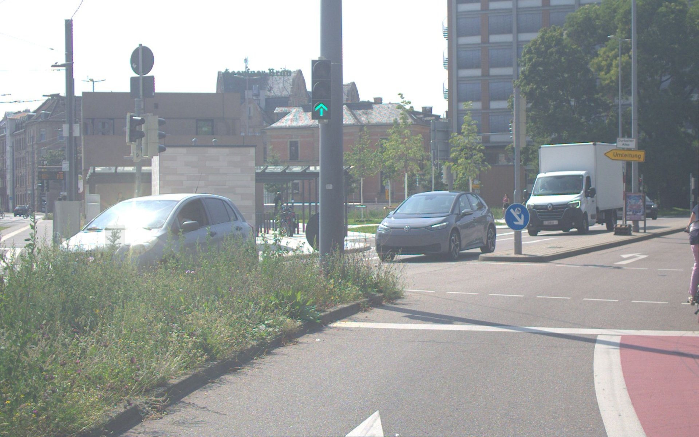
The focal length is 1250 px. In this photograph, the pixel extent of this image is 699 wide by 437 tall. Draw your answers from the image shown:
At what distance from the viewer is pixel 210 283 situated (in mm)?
13177

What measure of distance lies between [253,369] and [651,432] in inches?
144

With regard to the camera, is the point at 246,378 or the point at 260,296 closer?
the point at 246,378

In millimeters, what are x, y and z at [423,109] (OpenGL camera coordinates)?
(3345, 4585, -54880)

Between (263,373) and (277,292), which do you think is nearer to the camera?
(263,373)

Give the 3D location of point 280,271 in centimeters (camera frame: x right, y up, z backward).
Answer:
(-74, -64, -1397)

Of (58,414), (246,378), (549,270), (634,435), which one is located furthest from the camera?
(549,270)

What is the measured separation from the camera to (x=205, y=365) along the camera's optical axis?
9.73 metres

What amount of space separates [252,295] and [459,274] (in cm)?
1070

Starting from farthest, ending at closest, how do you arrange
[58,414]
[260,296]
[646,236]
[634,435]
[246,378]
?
1. [646,236]
2. [260,296]
3. [246,378]
4. [634,435]
5. [58,414]

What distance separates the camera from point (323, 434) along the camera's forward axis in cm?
776

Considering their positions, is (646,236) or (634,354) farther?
(646,236)

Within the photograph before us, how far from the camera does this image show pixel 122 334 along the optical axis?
338 inches

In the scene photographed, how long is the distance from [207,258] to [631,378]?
5.66 metres

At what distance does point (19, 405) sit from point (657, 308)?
11517 mm

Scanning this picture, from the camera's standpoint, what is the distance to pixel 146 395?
27.6 ft

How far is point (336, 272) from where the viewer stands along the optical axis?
15560mm

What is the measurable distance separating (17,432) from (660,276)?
17.9 m

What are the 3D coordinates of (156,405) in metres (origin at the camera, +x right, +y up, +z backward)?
(-1.21, -1.21, -7.95)

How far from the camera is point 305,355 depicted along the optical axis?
1152cm

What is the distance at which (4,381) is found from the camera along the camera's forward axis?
20.5 feet

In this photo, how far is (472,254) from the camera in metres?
28.0

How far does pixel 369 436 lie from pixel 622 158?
31310 millimetres
